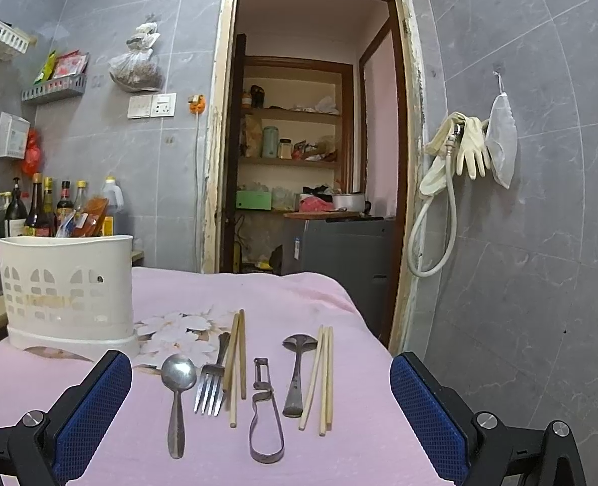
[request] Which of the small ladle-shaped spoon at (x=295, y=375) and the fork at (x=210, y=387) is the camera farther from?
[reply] the small ladle-shaped spoon
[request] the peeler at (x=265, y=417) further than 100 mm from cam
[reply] yes
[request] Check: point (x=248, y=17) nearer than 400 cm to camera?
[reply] yes
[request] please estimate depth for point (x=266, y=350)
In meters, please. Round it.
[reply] around 0.34 m
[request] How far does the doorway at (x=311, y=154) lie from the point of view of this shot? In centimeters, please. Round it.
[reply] around 230 cm
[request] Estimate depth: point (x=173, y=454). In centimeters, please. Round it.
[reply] around 16 cm
